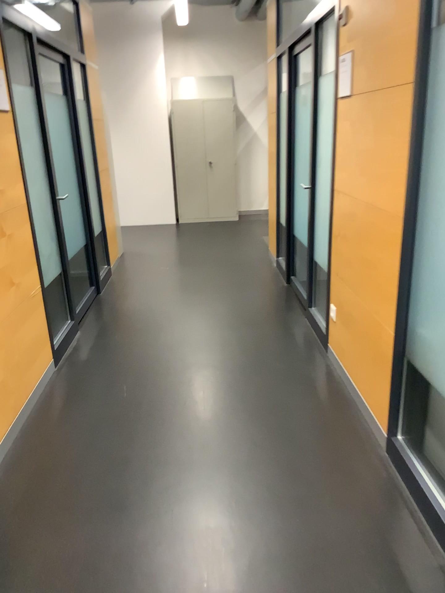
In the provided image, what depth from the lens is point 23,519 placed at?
195 centimetres

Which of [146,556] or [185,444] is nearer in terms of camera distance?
[146,556]

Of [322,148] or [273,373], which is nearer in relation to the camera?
[273,373]

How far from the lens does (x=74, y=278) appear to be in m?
3.94

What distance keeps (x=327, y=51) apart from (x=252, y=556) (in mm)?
2799

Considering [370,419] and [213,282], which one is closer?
[370,419]

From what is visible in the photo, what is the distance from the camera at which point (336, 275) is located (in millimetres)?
2965

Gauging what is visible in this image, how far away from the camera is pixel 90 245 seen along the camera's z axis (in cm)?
450

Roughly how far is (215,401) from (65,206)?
6.21 feet

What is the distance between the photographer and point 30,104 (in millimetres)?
2928

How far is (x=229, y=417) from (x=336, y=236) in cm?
122

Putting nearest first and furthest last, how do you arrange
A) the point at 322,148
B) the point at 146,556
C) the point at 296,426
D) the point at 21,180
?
the point at 146,556 < the point at 296,426 < the point at 21,180 < the point at 322,148

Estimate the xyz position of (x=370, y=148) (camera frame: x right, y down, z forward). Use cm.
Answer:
(68, -64, 222)

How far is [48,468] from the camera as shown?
2.24 m

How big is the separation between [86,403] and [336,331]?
154 centimetres

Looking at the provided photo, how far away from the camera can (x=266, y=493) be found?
2.05 metres

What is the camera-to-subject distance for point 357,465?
7.17ft

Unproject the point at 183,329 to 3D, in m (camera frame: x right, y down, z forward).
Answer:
(-0.29, 0.30, 3.76)

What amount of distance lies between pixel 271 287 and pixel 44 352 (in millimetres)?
2358

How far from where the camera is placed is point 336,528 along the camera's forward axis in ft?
6.07

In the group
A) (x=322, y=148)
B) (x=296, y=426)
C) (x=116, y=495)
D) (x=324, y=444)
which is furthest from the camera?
(x=322, y=148)

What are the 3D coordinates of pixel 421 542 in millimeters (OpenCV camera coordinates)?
(724, 912, 1775)

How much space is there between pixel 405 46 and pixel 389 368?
1.30 metres
